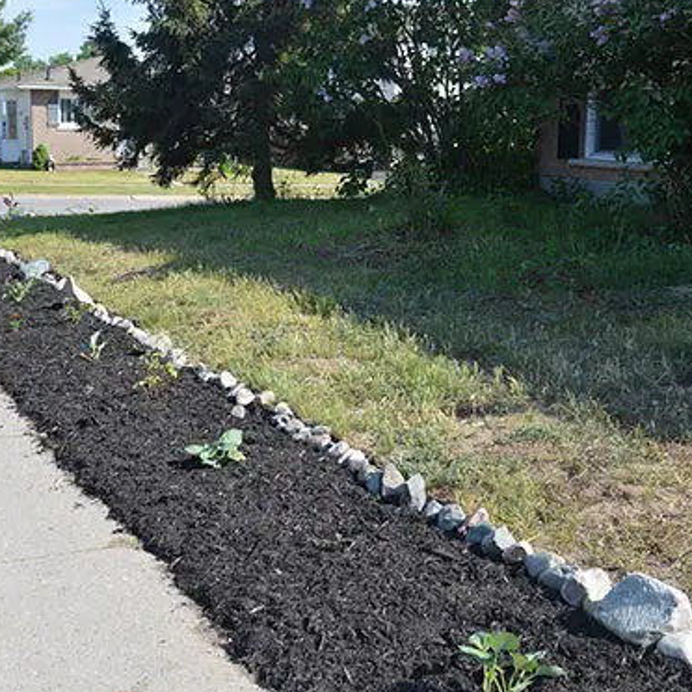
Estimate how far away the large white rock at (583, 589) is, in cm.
411.3
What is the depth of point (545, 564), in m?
4.379
